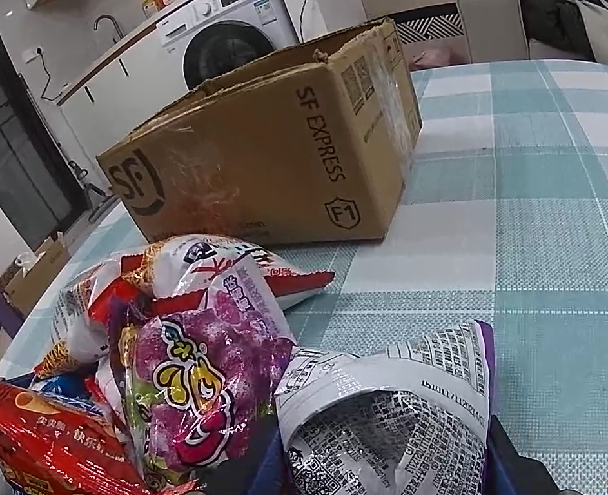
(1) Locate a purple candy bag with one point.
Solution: (207,391)
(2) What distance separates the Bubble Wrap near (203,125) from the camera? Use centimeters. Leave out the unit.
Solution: Not in view
